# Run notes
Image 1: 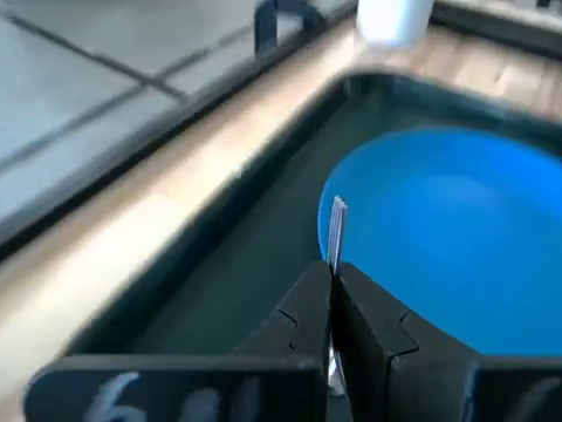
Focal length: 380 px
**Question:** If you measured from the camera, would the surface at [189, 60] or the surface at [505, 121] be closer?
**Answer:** The surface at [505, 121].

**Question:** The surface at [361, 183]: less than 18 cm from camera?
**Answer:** No.

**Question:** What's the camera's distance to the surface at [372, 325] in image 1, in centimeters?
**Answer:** ~6.7 cm.

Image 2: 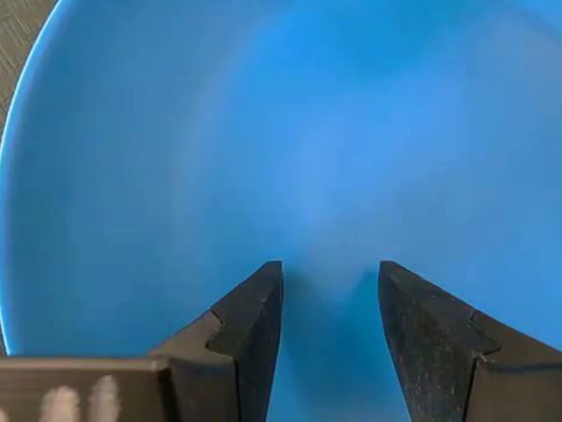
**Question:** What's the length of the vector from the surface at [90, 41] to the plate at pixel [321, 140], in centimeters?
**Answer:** ~7.0 cm.

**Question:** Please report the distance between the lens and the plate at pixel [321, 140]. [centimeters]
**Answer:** ~12.0 cm.

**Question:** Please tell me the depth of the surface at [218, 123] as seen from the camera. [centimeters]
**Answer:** ~11.8 cm.

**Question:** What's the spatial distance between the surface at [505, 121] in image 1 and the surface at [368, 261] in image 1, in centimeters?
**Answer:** ~24.3 cm.

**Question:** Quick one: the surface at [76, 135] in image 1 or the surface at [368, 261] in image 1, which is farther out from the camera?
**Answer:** The surface at [76, 135] in image 1.

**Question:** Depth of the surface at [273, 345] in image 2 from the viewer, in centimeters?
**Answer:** ~8.7 cm.

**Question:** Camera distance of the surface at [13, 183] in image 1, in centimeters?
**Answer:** ~153.6 cm.

